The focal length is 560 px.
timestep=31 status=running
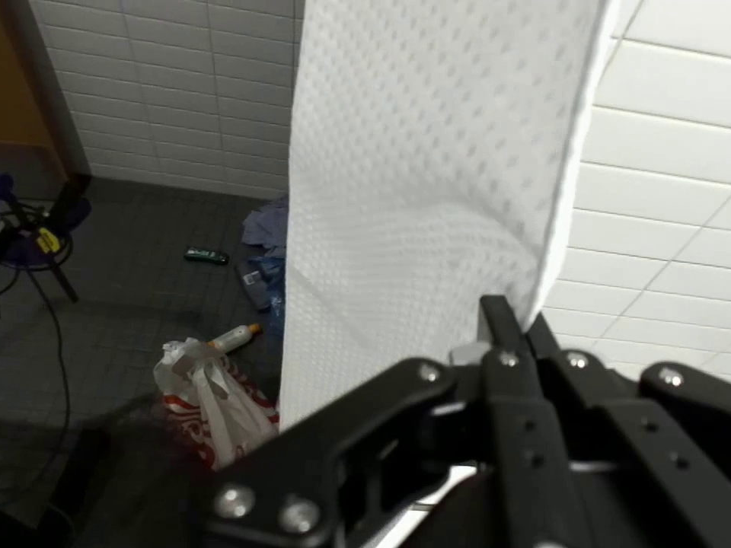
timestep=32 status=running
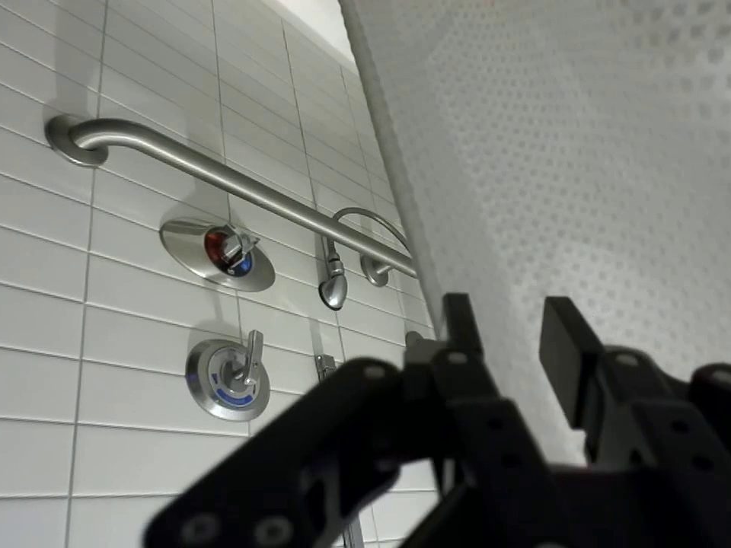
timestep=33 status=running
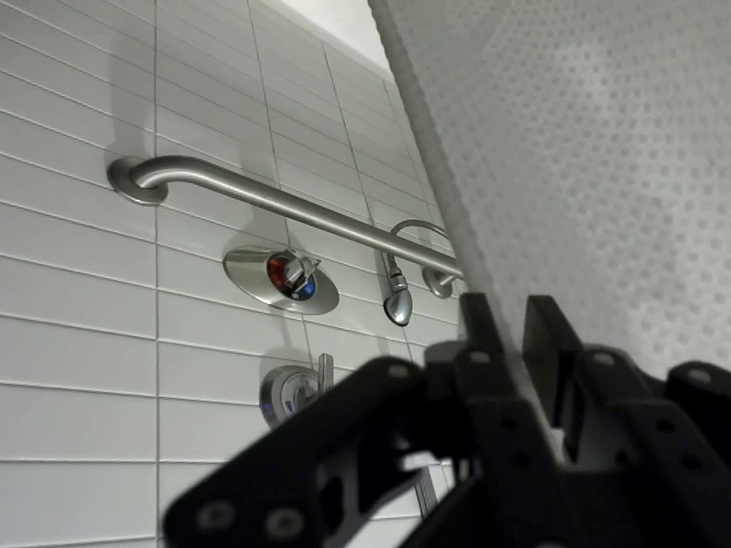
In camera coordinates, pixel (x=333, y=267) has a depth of 1.00 metres.
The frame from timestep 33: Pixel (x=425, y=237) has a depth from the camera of 1.24 metres.
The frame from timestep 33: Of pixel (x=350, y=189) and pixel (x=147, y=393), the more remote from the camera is pixel (x=350, y=189).
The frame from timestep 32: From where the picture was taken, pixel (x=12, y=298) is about 0.64 metres away.
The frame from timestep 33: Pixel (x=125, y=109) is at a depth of 0.89 metres.
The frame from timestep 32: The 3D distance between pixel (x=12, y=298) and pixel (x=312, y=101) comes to 0.94 metres.
